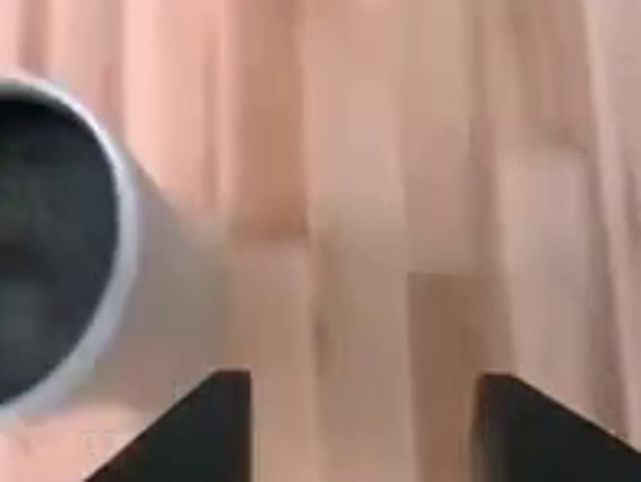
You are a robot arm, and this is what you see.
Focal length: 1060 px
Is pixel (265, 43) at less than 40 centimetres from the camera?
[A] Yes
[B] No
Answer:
[B]
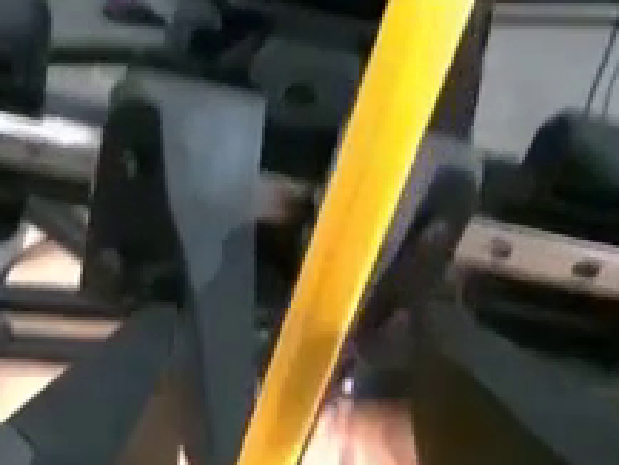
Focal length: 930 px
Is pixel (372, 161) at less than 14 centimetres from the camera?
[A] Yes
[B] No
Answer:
[A]
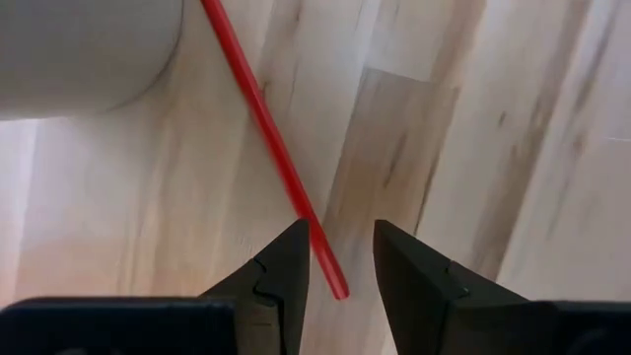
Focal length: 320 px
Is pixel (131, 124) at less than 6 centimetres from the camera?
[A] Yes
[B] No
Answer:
[B]
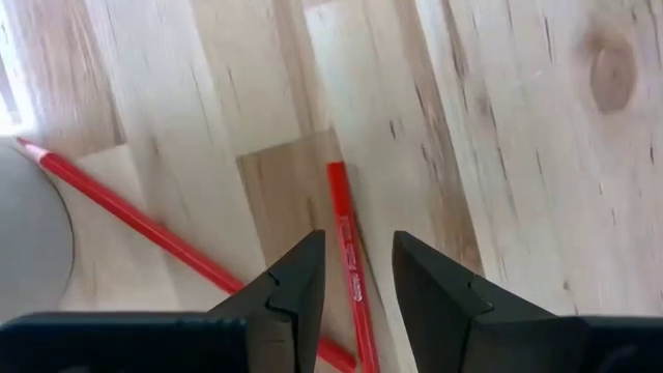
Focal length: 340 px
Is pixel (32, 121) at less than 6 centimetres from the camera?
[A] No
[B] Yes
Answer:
[A]
